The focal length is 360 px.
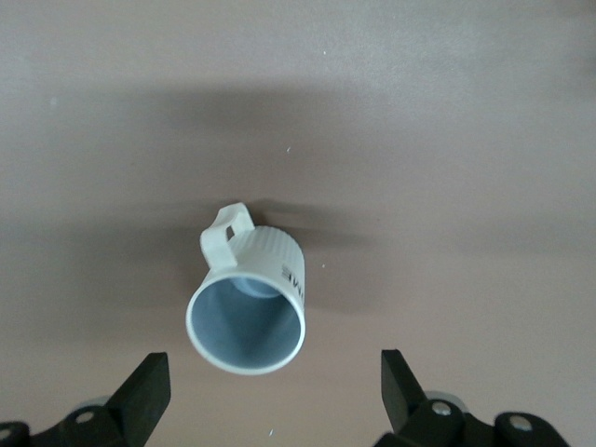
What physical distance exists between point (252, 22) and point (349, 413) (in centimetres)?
39.7

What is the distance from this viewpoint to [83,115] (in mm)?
298

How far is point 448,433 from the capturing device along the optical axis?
0.09 m

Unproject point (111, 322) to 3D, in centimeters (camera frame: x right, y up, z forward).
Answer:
(-19.6, -10.2, 37.2)

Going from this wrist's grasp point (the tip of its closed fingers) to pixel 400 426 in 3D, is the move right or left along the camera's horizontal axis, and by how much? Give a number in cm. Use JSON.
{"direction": "right", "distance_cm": 4.3}

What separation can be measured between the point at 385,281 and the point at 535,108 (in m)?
0.19

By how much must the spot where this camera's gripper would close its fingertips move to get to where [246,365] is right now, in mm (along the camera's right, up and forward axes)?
(-28, -42, 95)

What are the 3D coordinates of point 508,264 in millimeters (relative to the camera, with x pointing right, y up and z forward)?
(191, -36, 328)

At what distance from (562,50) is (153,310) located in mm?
417

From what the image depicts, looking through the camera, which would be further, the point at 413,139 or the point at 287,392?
the point at 287,392

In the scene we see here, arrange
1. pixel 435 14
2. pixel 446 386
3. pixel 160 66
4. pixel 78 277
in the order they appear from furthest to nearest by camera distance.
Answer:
pixel 446 386 > pixel 78 277 > pixel 160 66 > pixel 435 14

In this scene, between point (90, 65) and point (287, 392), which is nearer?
point (90, 65)

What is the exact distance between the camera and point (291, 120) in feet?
0.96

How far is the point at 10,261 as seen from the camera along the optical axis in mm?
351

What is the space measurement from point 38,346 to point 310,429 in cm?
31.4

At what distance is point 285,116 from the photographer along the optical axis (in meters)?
0.29

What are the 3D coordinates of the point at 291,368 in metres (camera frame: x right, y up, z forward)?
(-0.009, -0.152, 0.381)

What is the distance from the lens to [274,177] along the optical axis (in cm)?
31.0

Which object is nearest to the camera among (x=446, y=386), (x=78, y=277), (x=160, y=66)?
(x=160, y=66)

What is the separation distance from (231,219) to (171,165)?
0.07 metres

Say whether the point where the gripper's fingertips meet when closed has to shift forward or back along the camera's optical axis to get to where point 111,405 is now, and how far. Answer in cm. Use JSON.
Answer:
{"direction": "back", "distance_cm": 5.0}

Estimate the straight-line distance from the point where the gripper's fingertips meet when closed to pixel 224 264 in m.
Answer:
0.10

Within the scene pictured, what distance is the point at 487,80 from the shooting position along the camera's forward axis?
0.28m

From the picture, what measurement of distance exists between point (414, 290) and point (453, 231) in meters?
0.07

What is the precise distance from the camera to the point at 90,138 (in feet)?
1.00

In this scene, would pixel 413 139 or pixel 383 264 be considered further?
pixel 383 264

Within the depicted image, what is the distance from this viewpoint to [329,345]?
1.212 ft
